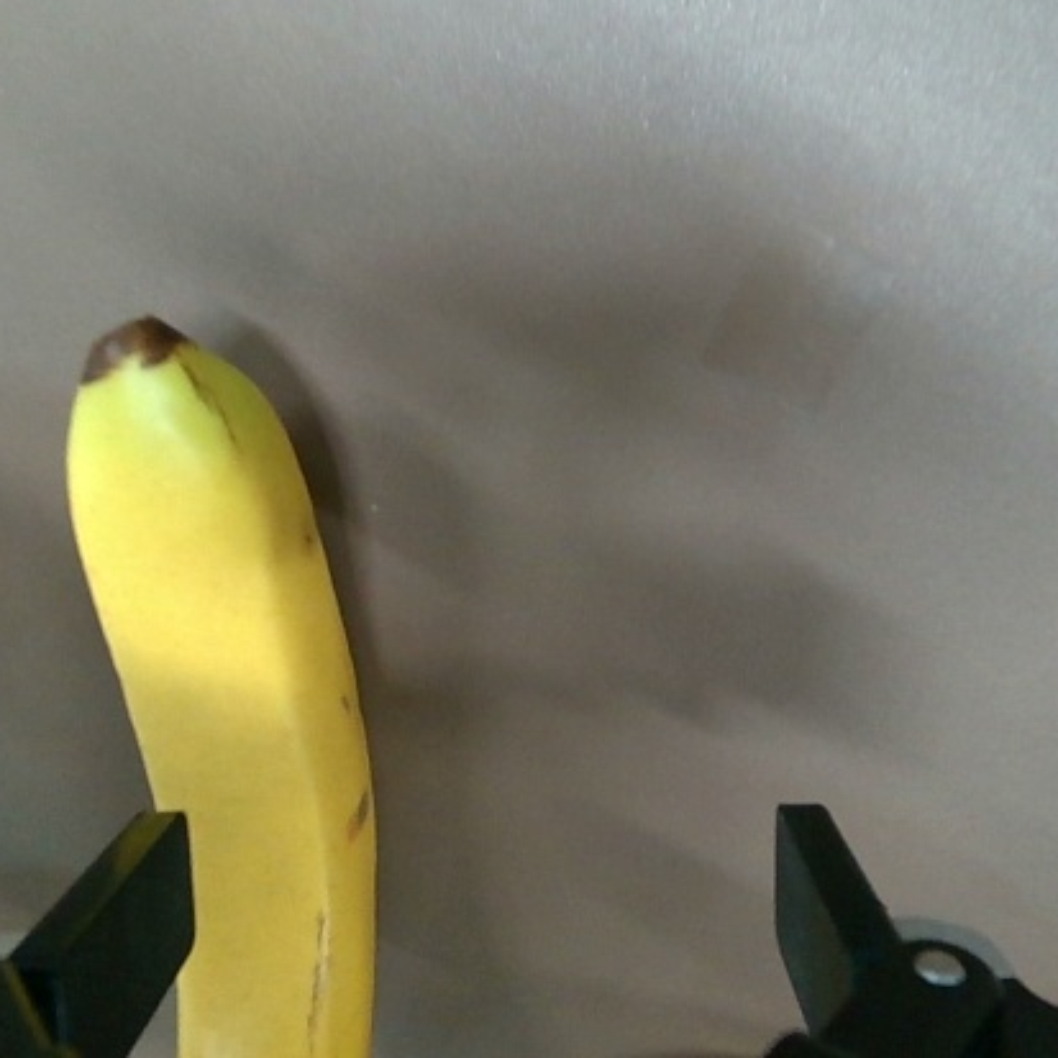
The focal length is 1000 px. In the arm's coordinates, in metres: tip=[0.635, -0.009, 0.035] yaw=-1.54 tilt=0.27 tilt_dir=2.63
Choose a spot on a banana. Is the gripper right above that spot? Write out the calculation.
Banana: pixel (198, 544)
Where the gripper would land: (530, 688)
Offset right in the picture ≈ -0.047 m
Offset up in the picture ≈ 0.047 m
Picture right, in the arm's axes = (cos(yaw), sin(yaw)) = (cos(-1.54), sin(-1.54)) = (0.031, -1.000)
Picture up, in the arm's axes = (-sin(yaw), cos(yaw)) = (1.000, 0.031)
Move = offset right × picture right + offset up × picture up = -0.047 × (0.031, -1.000) + 0.047 × (1.000, 0.031) = (0.046, 0.048) m
Goal = tip + move = (0.635, -0.009) + (0.046, 0.048) = (0.681, 0.039) m
Length of the move = √(0.046² + 0.048²) = 0.066 m
Lined up (within 0.02 m)? 0.066 ≥ 0.02, so no
